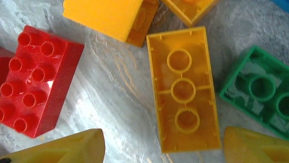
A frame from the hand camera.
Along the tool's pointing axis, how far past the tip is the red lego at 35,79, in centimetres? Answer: Roughly 3.1 cm.
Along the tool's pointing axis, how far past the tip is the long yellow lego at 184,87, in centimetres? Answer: Roughly 2.3 cm.
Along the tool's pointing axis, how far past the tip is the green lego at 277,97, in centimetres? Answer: Roughly 1.3 cm.
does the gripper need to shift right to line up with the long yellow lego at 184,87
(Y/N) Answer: Y
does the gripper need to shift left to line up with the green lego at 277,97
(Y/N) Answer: N
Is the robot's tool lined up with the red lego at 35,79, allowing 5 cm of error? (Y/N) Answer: N
